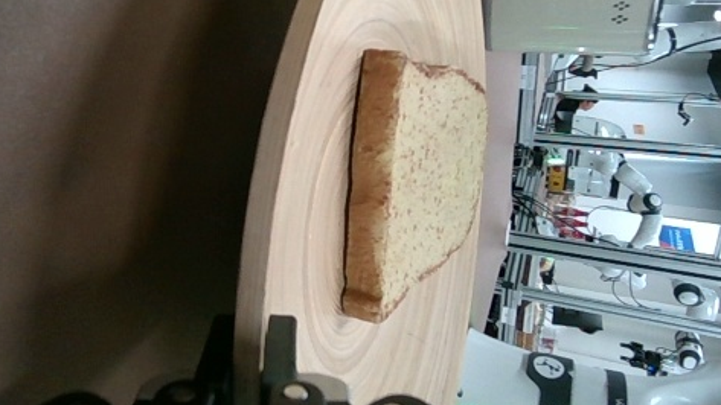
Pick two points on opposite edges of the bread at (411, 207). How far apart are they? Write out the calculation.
True size ~ 10.5 cm
Edges: (403, 297), (426, 65)
Apparent size = sqrt((426 - 403)**2 + (297 - 65)**2) = 233 px
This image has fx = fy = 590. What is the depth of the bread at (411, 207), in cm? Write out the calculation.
Depth = focal length * true size / apparent size = 590 * 10.5 / 233 = 26.6 cm
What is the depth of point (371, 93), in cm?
23.8
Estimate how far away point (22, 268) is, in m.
0.136
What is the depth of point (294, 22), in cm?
15.1
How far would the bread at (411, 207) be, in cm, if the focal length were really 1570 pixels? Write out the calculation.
Depth = focal length * true size / apparent size = 1570 * 10.5 / 233 = 70.8 cm
